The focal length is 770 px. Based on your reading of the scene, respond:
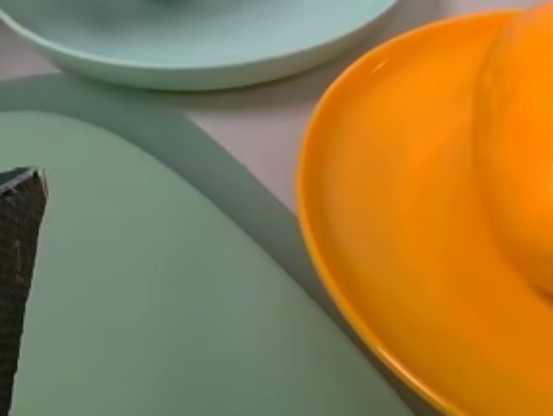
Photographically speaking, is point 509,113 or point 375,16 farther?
point 375,16

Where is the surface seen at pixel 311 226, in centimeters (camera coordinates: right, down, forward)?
(0.9, 0.5, 21.5)

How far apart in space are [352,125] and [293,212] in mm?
38

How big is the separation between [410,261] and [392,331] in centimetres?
3.0

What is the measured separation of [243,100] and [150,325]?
0.104m

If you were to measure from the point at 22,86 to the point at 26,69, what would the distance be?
0.013m

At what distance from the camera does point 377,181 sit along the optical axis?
0.814 feet

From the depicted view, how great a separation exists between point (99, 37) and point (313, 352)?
0.167 metres

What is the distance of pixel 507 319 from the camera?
0.710 ft

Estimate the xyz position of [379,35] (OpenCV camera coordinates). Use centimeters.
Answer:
(4.2, -7.1, 31.2)

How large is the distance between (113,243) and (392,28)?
0.156 m

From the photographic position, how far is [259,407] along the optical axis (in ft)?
0.657

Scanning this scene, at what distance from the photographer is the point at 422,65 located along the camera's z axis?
0.284m

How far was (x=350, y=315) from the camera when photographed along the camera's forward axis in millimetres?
198

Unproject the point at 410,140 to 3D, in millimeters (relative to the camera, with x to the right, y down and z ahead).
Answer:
(45, -23, 263)

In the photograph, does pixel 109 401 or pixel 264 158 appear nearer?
pixel 109 401

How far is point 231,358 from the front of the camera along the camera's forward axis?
209mm

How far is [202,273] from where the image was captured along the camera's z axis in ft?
0.749

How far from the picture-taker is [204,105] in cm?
28.6

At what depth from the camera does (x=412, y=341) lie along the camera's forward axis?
0.675 ft
